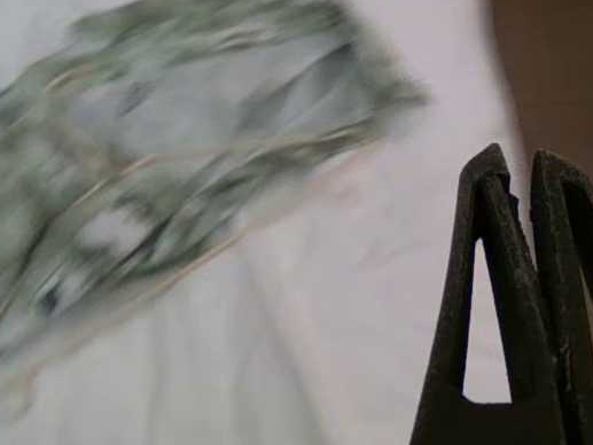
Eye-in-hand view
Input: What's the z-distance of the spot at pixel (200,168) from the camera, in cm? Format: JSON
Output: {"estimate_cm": 67.1}
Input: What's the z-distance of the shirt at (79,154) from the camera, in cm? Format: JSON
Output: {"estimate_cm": 67.9}
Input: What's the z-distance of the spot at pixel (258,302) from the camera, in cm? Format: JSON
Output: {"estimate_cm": 61.7}
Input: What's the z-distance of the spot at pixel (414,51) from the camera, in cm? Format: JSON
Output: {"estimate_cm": 73.1}
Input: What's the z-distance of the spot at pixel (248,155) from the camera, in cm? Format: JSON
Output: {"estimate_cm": 67.4}
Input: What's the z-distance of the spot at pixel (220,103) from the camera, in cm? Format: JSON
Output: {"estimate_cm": 68.8}
